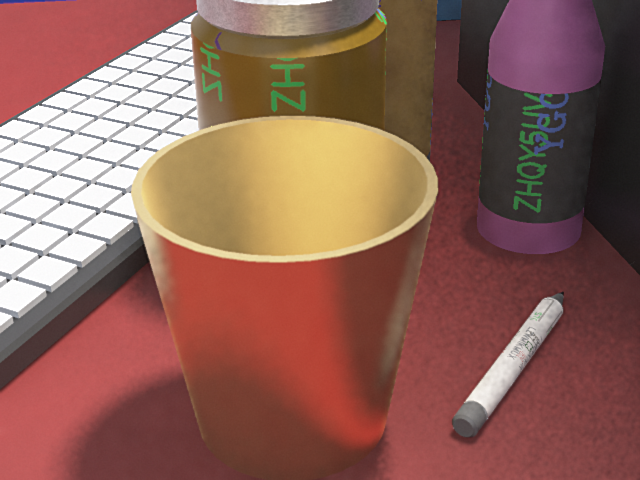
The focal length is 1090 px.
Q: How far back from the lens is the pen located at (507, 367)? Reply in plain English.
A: Approximately 38.0cm.
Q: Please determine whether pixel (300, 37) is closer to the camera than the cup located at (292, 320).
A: no
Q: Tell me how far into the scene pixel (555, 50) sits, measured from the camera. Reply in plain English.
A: Close to 41.5cm.
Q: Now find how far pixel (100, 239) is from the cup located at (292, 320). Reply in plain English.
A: Estimated: 16.7cm.
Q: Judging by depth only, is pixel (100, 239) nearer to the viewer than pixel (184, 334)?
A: no
